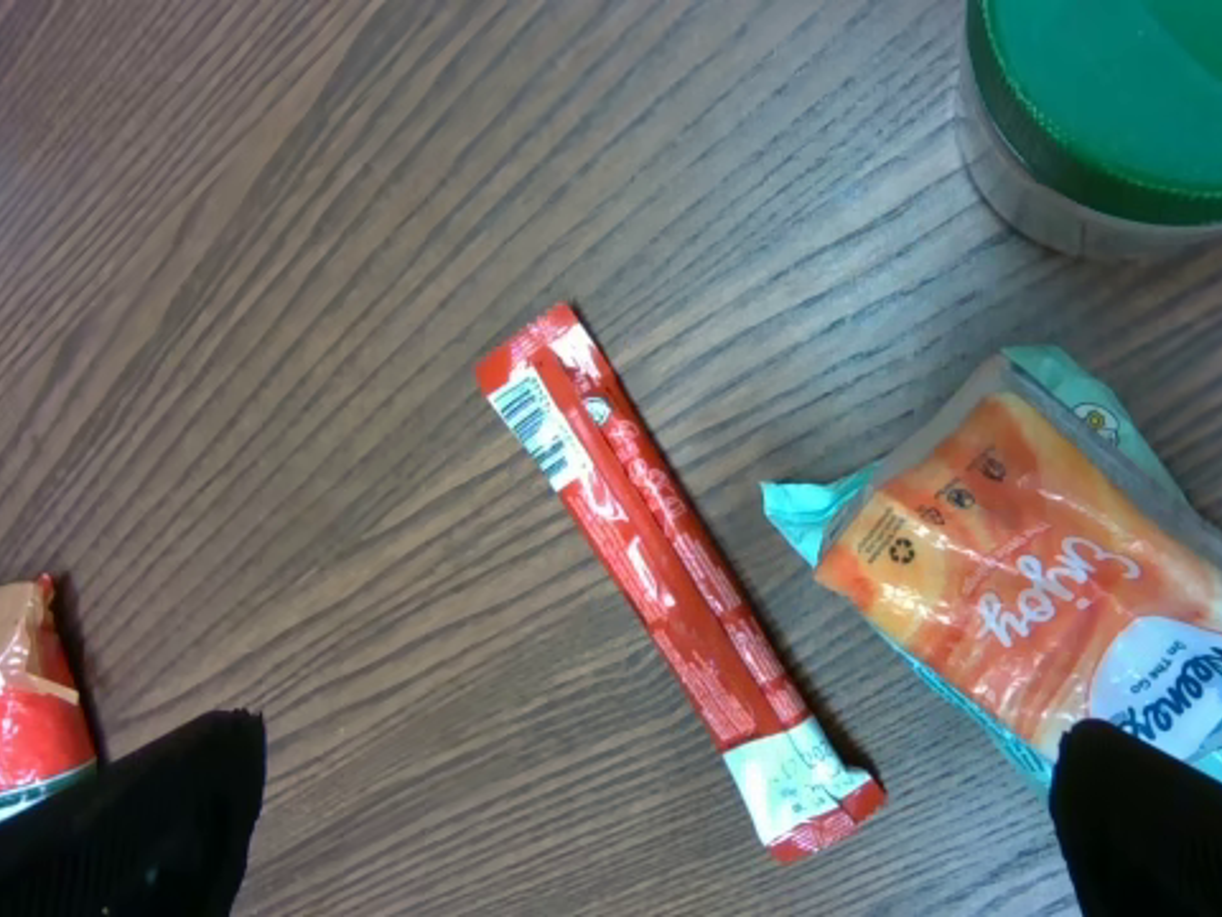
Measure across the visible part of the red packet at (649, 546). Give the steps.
Physical size ≈ 15.6 cm
Endpoints: (513, 336), (838, 839)
Size in pixels = √((838 - 513)² + (839 - 336)²) = 599 px
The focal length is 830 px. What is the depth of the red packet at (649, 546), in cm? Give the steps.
Depth = focal length × physical size / size in pixels = 830 × 15.6 / 599 = 21.6 cm
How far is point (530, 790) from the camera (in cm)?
25.0
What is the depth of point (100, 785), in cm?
7.1
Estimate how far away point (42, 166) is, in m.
0.279
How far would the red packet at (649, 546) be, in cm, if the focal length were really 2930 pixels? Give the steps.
Depth = focal length × physical size / size in pixels = 2930 × 15.6 / 599 = 76.3 cm
